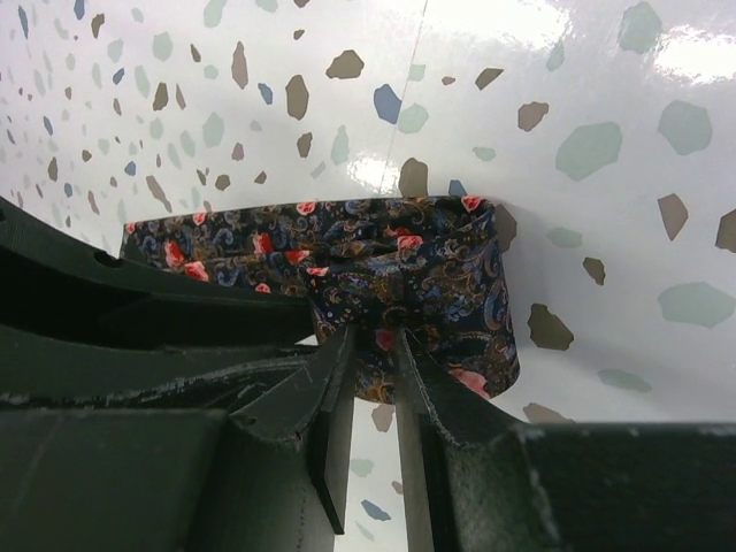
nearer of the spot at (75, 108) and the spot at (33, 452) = The spot at (33, 452)
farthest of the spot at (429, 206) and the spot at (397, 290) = The spot at (429, 206)
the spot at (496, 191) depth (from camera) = 16.5 cm
